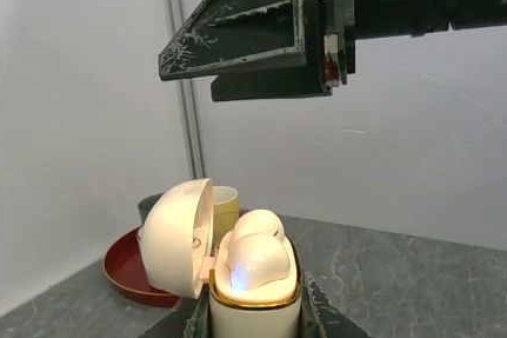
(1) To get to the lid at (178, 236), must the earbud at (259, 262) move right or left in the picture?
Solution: left
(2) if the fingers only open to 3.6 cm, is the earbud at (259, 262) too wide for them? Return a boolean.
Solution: False
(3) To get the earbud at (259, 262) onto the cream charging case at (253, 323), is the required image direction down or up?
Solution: down
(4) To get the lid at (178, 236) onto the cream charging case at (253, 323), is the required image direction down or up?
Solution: down
